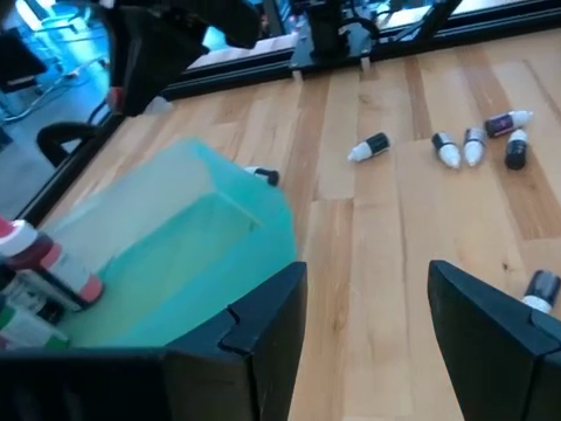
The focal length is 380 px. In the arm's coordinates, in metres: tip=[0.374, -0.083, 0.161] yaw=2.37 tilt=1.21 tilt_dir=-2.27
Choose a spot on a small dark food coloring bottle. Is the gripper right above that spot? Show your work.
Small dark food coloring bottle: at (545, 287)
Where the gripper would land: below the picture
Error right in the picture ≈ 0.105 m
Error up in the picture ≈ 0.088 m
Picture right, in the arm's axes = (cos(yaw), sin(yaw)) = (cos(2.37), sin(2.37)) = (-0.717, 0.697)
Picture up, in the arm's axes = (-sin(yaw), cos(yaw)) = (-0.697, -0.717)
Move = error right × picture right + error up × picture up = 0.105 × (-0.717, 0.697) + 0.088 × (-0.697, -0.717) = (-0.137, 0.010) m
Target = tip + move = (0.374, -0.083) + (-0.137, 0.010) = (0.237, -0.073) m
Length of the move = √((-0.137)² + 0.010²) = 0.137 m
Lined up (within 0.02 m)? 0.137 ≥ 0.02, so no
